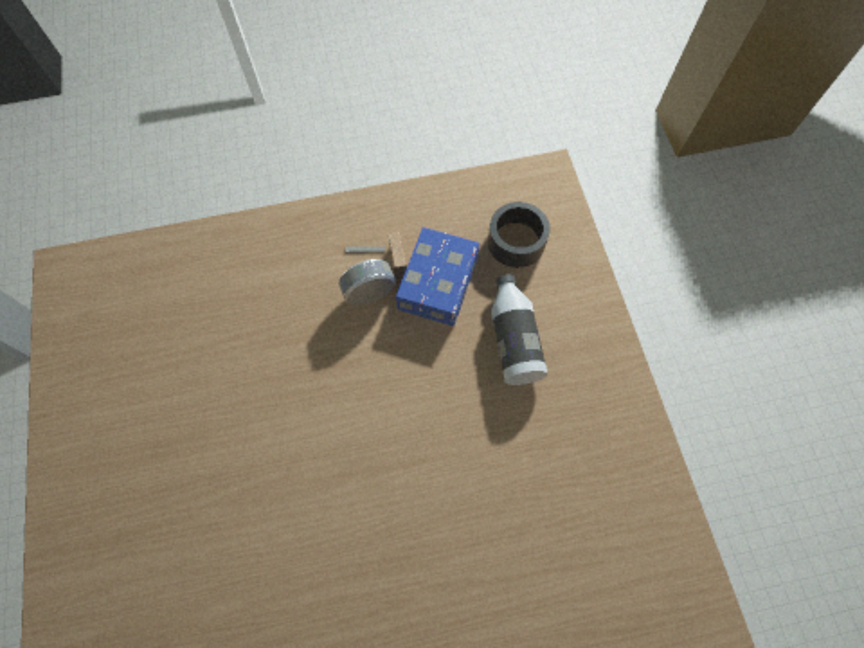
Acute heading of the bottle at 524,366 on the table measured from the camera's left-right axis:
82°
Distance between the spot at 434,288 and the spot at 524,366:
184 mm
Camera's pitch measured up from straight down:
23°
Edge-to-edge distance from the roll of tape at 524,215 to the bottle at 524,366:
36 mm
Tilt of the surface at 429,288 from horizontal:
0°
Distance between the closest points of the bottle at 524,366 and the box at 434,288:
42 mm
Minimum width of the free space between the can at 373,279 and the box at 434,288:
12 mm
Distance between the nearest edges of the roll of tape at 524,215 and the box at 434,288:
24 mm
